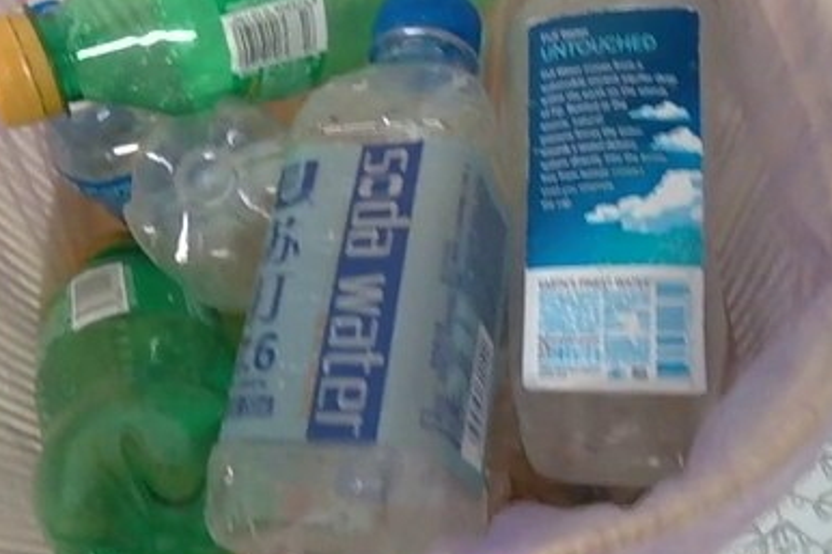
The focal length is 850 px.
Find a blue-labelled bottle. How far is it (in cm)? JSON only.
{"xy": [613, 54], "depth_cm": 19.4}
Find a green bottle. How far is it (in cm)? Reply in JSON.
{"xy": [134, 374], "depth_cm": 23.0}
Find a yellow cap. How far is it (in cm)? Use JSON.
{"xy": [5, 44], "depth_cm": 22.7}
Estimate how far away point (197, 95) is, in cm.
24.6
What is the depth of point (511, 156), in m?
0.210
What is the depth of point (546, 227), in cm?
19.6
